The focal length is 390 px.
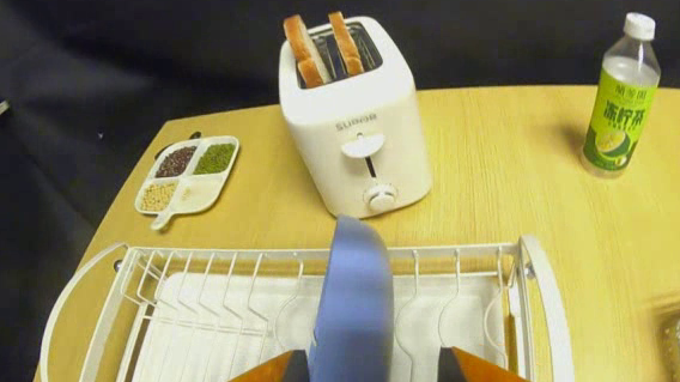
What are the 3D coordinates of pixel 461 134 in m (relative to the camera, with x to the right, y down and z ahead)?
(0.157, -0.085, 0.489)

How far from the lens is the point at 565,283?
1.034ft

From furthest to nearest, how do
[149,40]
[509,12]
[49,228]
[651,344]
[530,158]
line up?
[49,228], [149,40], [509,12], [530,158], [651,344]

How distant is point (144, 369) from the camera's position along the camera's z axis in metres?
0.34

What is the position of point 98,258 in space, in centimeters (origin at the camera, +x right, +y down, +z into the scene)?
(-34.6, 10.5, 47.5)

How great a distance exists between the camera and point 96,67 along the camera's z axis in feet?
1.98

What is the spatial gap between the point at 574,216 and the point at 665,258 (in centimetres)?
11.8

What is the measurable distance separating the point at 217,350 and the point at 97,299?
0.22m

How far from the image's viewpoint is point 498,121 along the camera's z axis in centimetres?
49.2

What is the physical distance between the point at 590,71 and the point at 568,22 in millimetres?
119

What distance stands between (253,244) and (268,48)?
0.35 metres

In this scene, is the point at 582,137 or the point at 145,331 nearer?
the point at 145,331

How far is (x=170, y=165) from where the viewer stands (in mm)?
562

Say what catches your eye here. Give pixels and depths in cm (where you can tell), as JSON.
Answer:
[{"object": "white toaster", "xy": [356, 123], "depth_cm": 32.0}, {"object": "light blue plate", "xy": [352, 292]}, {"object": "green-labelled bottle", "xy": [623, 98], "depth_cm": 29.6}, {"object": "white wire dish rack", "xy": [115, 325]}]

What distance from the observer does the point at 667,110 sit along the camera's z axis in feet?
1.41

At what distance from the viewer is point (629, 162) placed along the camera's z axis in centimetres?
35.9

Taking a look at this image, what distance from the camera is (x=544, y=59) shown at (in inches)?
21.10

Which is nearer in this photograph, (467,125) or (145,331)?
(145,331)
